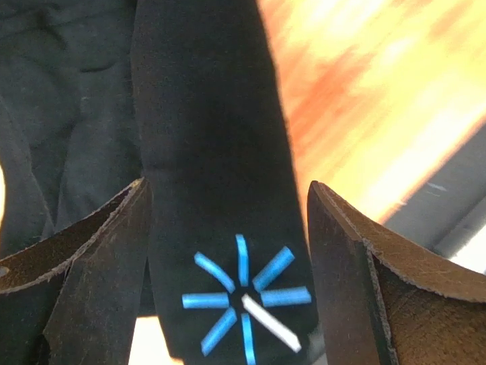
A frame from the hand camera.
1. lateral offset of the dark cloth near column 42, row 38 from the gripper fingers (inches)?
4.3 left
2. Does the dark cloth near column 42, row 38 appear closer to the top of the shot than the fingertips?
yes
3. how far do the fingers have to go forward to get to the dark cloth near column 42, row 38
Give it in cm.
12.0
